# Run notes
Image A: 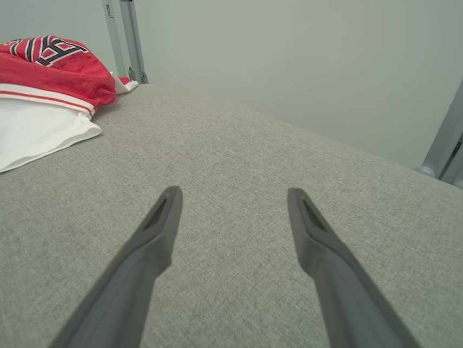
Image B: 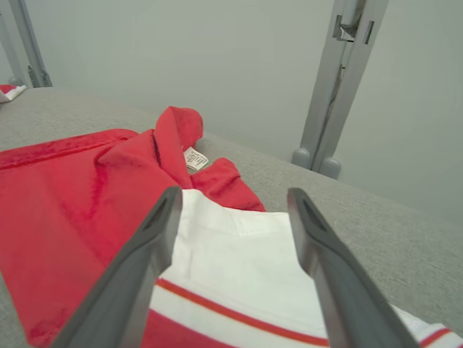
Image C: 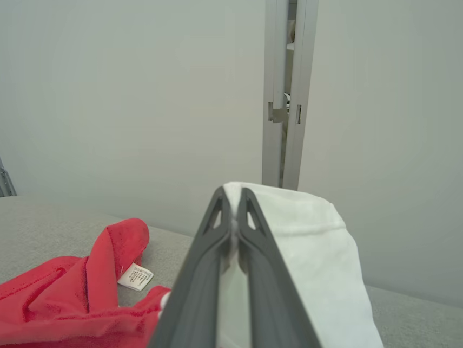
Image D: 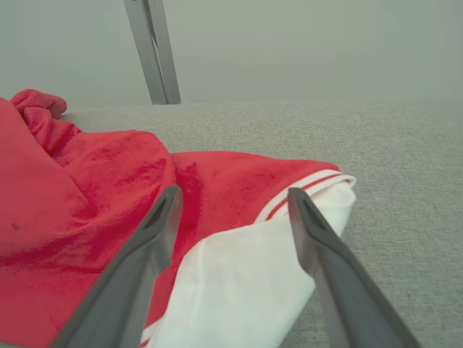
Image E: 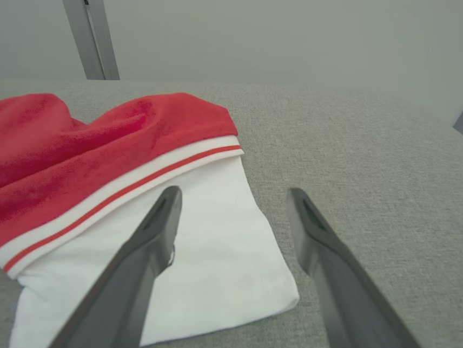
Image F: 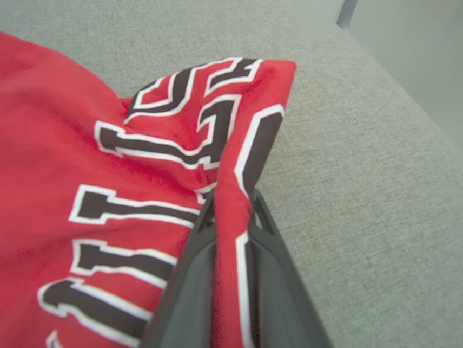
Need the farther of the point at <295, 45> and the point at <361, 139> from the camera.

point at <295, 45>

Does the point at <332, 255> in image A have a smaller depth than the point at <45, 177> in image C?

Yes

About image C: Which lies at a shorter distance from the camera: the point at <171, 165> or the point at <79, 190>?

point at <171, 165>

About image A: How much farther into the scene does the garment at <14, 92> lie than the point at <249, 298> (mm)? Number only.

140

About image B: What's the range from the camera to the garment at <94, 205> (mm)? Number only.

210

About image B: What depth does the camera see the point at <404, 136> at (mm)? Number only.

491

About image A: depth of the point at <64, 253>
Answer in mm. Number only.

165

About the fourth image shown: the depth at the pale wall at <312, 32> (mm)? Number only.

557

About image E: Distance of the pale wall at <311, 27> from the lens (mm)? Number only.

573

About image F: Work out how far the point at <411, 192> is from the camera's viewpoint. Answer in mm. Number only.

152

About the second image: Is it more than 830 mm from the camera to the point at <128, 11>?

No

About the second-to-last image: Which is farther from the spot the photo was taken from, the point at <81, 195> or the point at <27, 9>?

point at <27, 9>

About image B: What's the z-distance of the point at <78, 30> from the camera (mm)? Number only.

750

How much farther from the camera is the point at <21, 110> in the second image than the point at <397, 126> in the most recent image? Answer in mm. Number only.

192

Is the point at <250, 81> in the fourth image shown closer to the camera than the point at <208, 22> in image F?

No

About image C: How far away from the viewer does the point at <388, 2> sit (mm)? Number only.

383

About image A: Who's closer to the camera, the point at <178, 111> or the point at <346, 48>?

point at <178, 111>

